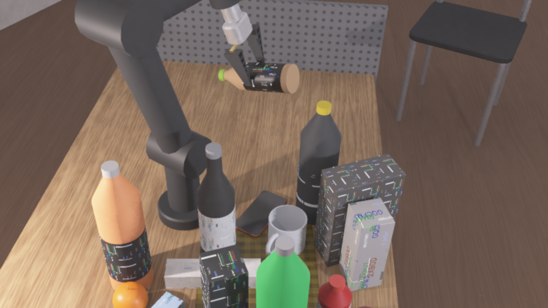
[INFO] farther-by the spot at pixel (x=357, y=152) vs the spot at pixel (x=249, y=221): 0.2 m
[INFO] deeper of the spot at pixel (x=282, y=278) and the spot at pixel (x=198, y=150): the spot at pixel (x=198, y=150)
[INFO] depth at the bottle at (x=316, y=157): 1.2 m
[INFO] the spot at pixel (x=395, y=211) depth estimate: 1.2 m
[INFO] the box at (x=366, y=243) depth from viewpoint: 1.1 m
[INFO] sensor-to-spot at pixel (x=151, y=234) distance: 1.3 m
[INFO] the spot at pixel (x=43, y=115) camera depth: 2.7 m
